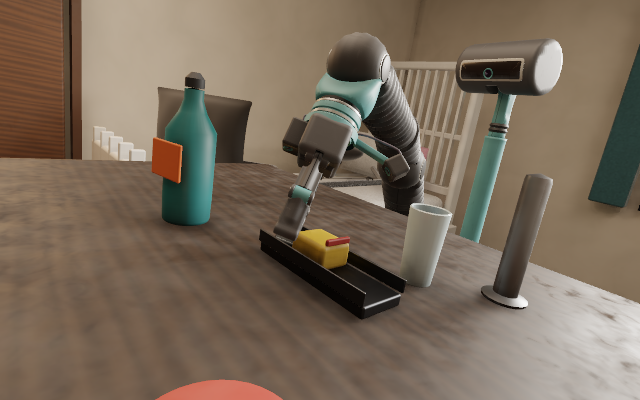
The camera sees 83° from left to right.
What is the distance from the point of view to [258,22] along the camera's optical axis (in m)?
2.471

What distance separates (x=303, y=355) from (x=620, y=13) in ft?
10.425

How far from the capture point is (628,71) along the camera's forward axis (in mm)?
2361

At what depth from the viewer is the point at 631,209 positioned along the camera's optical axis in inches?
93.75

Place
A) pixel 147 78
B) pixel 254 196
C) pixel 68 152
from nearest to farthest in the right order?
pixel 254 196, pixel 68 152, pixel 147 78

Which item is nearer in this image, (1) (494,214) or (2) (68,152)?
(2) (68,152)

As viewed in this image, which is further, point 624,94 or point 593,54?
point 593,54

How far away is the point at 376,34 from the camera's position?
3.209 meters

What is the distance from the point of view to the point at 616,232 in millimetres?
2444

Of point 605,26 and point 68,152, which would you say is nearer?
point 68,152

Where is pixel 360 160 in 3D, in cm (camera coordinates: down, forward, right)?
(-29.6, 273.0, 30.4)

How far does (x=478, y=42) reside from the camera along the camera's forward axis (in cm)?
307.3

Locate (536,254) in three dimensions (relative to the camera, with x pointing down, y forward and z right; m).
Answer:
(0.421, 2.814, 1.674)

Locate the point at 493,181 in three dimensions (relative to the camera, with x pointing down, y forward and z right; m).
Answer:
(-0.046, 0.910, 0.434)

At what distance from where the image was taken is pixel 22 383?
0.714ft

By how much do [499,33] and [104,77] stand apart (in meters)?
2.878

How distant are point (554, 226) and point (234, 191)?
2764 millimetres

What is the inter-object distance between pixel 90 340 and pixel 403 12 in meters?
3.711

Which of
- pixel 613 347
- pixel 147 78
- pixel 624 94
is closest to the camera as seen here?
pixel 613 347

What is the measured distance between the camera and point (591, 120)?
2519mm

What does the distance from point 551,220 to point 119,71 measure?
3.061 meters

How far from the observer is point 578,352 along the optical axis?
1.135 ft

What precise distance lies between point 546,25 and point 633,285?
6.290 ft
